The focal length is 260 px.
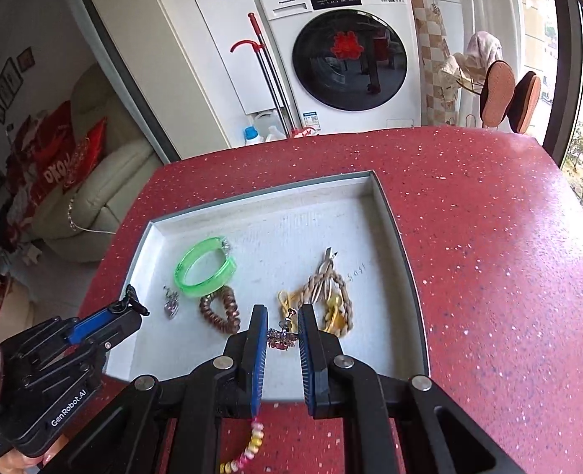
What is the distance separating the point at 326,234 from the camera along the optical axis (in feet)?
0.87

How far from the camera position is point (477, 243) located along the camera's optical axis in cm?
21.2

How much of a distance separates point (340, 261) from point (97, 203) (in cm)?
96.6

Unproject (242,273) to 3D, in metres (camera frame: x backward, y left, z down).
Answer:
(-0.260, 0.050, 0.037)

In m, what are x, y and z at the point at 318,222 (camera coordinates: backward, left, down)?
(-0.278, -0.029, -0.016)

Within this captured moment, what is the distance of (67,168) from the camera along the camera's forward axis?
3.470 ft

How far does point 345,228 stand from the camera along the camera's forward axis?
0.863 feet

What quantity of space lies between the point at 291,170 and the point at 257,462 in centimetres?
34.3

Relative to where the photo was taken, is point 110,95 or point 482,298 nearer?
point 482,298

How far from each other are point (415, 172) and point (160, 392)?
0.33 m

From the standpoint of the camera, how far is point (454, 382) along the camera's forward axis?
0.15 metres

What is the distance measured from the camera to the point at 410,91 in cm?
97.1

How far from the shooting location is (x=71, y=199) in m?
0.80

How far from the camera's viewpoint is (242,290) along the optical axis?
0.811 feet

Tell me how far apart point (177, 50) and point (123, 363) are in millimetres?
950

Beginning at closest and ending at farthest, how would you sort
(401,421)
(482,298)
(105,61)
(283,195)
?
(401,421), (482,298), (283,195), (105,61)

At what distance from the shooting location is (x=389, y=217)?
0.725 ft

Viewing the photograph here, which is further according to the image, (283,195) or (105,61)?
(105,61)

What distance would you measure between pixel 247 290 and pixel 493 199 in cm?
30.1

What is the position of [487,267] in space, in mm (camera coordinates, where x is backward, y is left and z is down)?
(-194, -189, 27)

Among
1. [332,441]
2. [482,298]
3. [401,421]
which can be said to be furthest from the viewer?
[482,298]

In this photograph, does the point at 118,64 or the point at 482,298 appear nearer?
the point at 482,298

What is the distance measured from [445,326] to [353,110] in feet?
3.75
